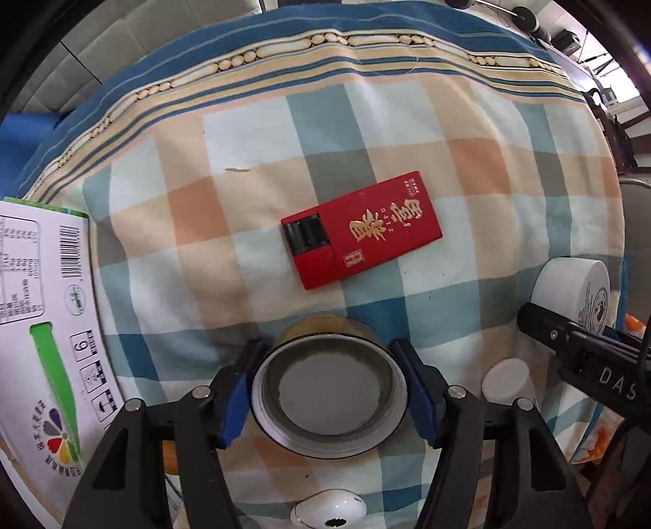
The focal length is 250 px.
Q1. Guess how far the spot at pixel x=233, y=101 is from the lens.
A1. The z-distance from the camera to the spot at pixel x=233, y=101 is 0.093 m.

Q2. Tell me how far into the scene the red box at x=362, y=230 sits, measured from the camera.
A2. The red box at x=362, y=230 is at a depth of 0.104 m.

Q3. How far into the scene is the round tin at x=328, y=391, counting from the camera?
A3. Along the camera's viewing axis, the round tin at x=328, y=391 is 0.100 m out.

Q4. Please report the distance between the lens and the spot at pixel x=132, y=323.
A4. The camera's distance to the spot at pixel x=132, y=323 comes out to 0.106 m.

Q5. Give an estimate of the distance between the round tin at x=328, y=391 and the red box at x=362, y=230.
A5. Measured in 3D, the distance from the round tin at x=328, y=391 to the red box at x=362, y=230 is 0.071 m.

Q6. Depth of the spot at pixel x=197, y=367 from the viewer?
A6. The spot at pixel x=197, y=367 is at a depth of 0.110 m.

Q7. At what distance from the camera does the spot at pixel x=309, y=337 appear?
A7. Along the camera's viewing axis, the spot at pixel x=309, y=337 is 0.091 m out.

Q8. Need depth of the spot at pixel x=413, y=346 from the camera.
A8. The camera sees the spot at pixel x=413, y=346 at a depth of 0.114 m.

